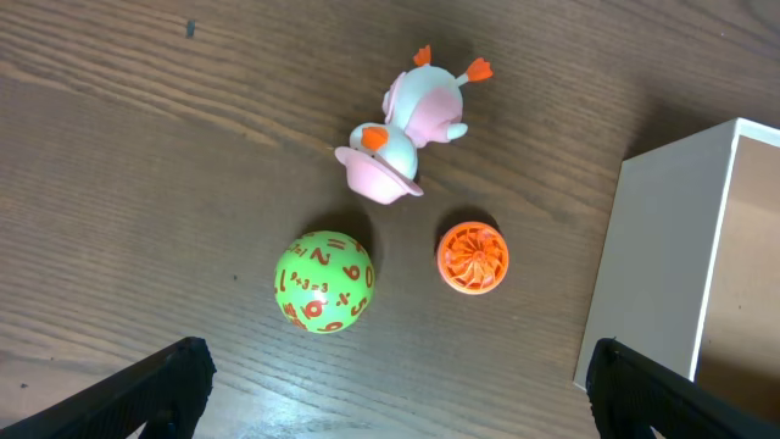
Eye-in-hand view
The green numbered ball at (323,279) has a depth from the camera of 231 mm.
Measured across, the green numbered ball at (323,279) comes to 60 mm.
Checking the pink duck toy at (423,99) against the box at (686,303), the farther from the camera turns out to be the pink duck toy.
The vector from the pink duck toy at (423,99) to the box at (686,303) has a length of 198 mm.
